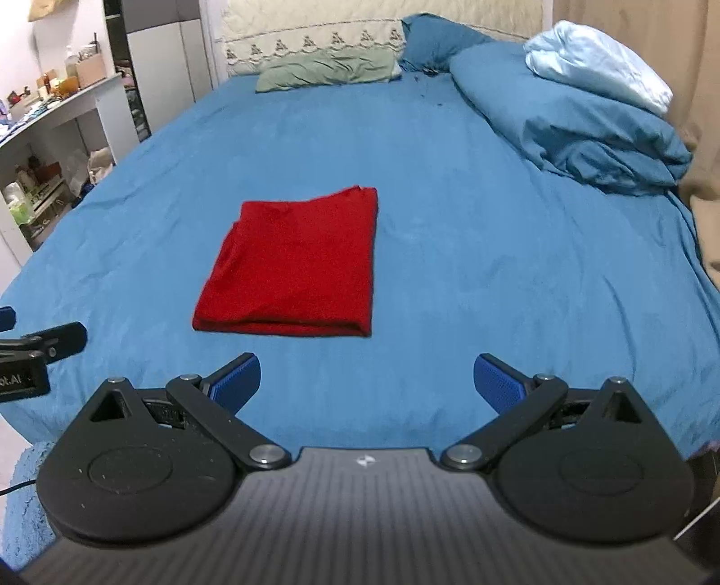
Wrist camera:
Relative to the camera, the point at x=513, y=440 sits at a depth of 2.5 inches.
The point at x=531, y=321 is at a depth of 15.4 inches.
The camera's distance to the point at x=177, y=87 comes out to 49.7 inches.
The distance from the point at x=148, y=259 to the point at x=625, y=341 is 30.9 inches.
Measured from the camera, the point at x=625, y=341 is 13.6 inches away.
